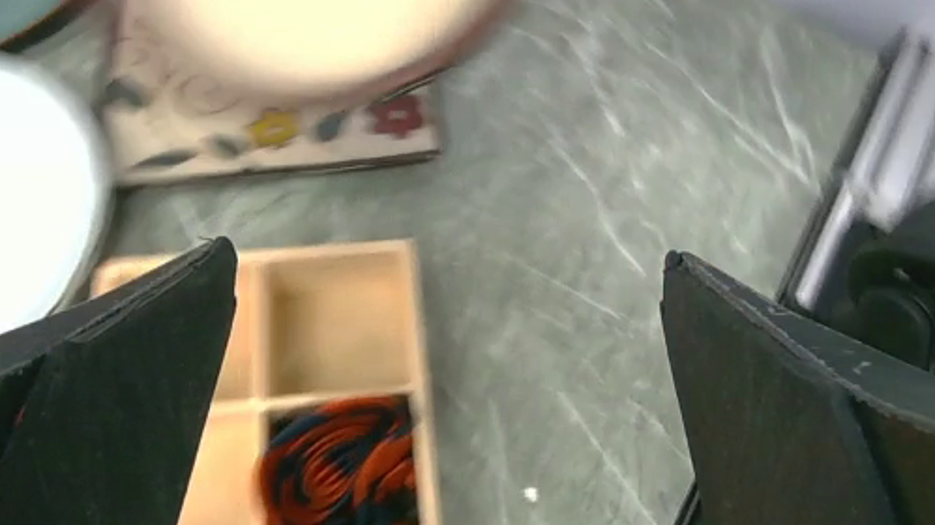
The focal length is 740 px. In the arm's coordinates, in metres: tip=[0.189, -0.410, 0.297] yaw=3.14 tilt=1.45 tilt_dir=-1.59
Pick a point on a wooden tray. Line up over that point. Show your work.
Wooden tray: pixel (326, 321)
Spot straight below the gripper: (396, 479)
Offset right in the picture ≈ -0.044 m
Offset up in the picture ≈ 0.089 m
Picture right, in the arm's axes = (cos(yaw), sin(yaw)) = (cos(3.14), sin(3.14)) = (-1.000, 0.002)
Picture up, in the arm's axes = (-sin(yaw), cos(yaw)) = (-0.002, -1.000)
Move = offset right * picture right + offset up * picture up = -0.044 * (-1.000, 0.002) + 0.089 * (-0.002, -1.000) = (0.044, -0.089) m
Target = tip + move = (0.189, -0.410) + (0.044, -0.089) = (0.233, -0.499) m
Distance to move = sqrt(0.044^2 + (-0.089)^2) = 0.099 m
Already lined up (within 0.02 m)? 0.099 >= 0.02, so no
